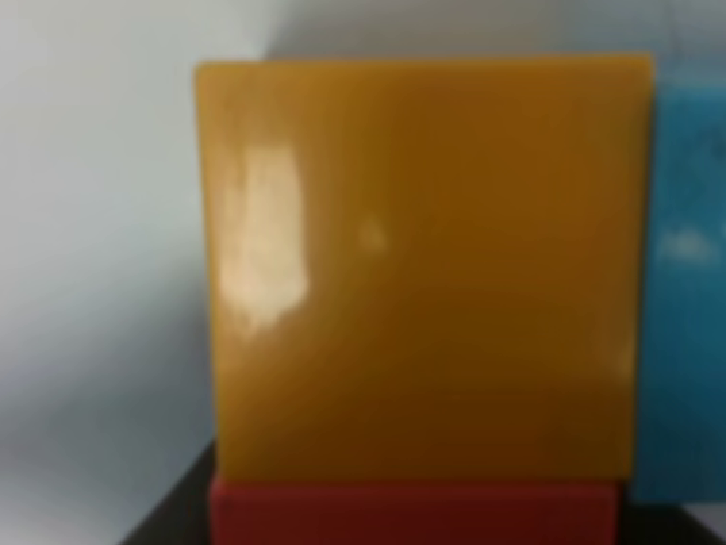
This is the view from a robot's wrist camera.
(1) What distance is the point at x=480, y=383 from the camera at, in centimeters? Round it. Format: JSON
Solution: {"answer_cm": 8}
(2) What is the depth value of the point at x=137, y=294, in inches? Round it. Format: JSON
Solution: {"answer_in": 5}
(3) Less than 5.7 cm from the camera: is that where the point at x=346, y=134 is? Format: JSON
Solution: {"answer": false}
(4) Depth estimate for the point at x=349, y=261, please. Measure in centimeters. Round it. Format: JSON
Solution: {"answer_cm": 8}
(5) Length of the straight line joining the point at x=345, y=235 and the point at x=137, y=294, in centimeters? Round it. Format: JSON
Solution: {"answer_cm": 5}
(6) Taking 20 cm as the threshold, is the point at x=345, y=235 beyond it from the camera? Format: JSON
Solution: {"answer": false}
